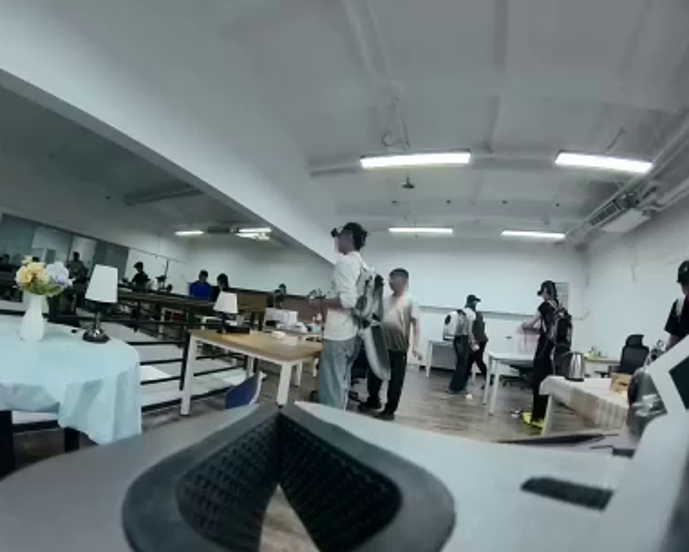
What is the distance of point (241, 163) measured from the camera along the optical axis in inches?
112.91

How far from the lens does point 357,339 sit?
208.4cm

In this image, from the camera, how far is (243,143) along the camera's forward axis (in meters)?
2.873

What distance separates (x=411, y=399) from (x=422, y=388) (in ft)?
2.457

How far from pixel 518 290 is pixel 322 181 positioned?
4799 millimetres

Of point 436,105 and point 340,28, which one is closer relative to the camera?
point 340,28

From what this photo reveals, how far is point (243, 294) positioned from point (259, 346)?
14.658 ft

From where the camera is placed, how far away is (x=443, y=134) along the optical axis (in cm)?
372.1

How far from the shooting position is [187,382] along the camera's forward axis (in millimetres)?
1946

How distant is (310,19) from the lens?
6.716 ft

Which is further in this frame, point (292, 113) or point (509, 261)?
point (509, 261)

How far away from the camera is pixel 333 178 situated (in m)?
4.813

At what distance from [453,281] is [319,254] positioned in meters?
3.125

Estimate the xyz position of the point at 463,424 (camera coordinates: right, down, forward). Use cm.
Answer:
(142.2, 166.6, 293.9)

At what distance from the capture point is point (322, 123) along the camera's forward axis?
3.557 m

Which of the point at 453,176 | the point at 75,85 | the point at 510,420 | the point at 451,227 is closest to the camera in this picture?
the point at 75,85

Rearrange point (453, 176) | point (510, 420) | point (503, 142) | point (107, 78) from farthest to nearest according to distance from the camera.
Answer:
point (453, 176) → point (503, 142) → point (510, 420) → point (107, 78)

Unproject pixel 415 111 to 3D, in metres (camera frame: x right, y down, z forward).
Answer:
(0.988, -2.097, 3.292)

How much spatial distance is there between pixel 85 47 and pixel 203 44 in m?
1.341

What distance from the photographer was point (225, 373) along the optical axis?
9.720 feet

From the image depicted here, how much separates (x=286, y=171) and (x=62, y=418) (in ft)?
13.200

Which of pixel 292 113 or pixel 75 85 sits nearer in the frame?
pixel 75 85

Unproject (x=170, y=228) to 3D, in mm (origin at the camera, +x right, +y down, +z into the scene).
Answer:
(-4081, -1149, 5589)
